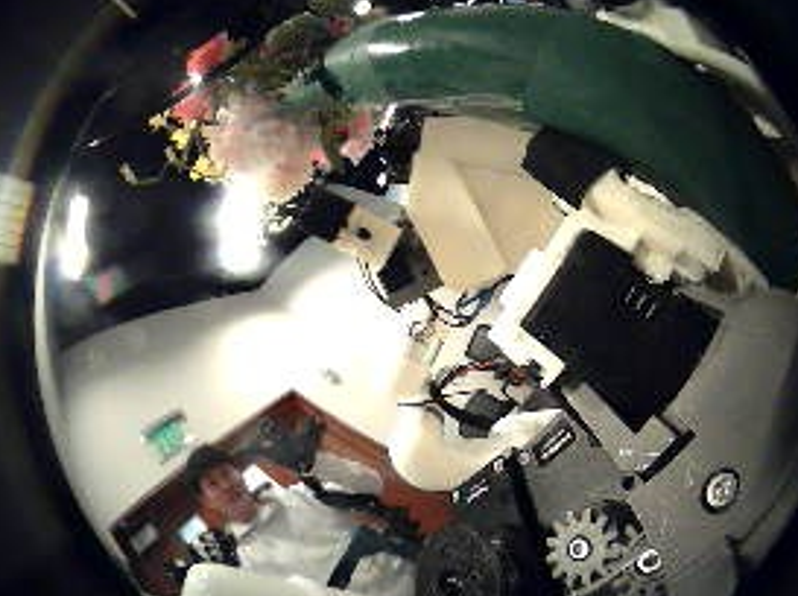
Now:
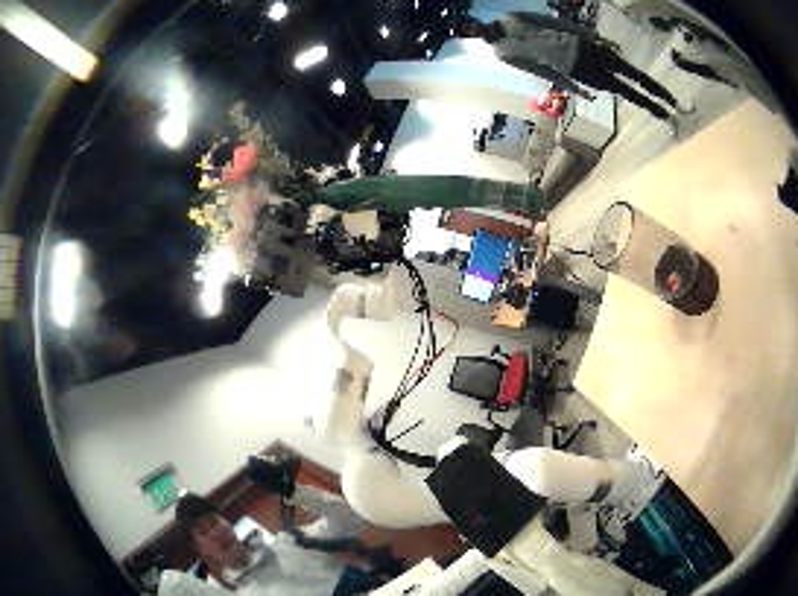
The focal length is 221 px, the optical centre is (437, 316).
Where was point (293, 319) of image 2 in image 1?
[316, 270]
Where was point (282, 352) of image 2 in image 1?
[304, 300]
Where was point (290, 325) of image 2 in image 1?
[314, 275]
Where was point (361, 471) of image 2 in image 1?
[413, 433]
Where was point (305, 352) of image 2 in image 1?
[327, 303]
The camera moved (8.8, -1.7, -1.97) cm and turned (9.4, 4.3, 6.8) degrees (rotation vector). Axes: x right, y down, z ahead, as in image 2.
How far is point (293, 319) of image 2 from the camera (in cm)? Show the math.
In image 1: (316, 270)
Lens distortion: too large to triangulate
Depth ≈ 251.3 cm
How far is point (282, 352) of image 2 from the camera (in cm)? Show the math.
In image 1: (304, 300)
Lens distortion: too large to triangulate
Depth ≈ 213.3 cm
